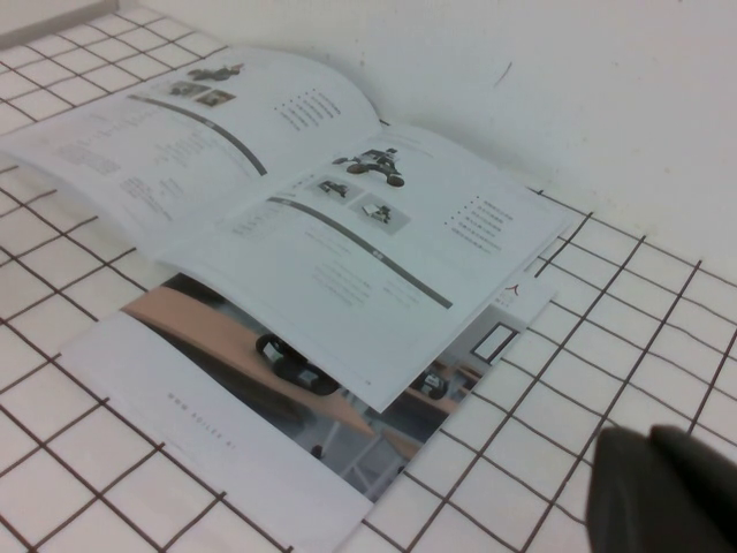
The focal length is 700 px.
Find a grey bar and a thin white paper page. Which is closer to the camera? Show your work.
Grey bar: at (303, 207), depth ~ 55.4 cm
Thin white paper page: at (293, 495), depth ~ 38.5 cm
Compare the depths: 38.5 < 55.4
Closer: thin white paper page
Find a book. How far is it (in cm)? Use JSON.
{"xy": [364, 236], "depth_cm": 53.7}
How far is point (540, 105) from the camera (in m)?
0.596
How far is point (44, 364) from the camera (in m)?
0.434
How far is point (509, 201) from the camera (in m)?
0.606
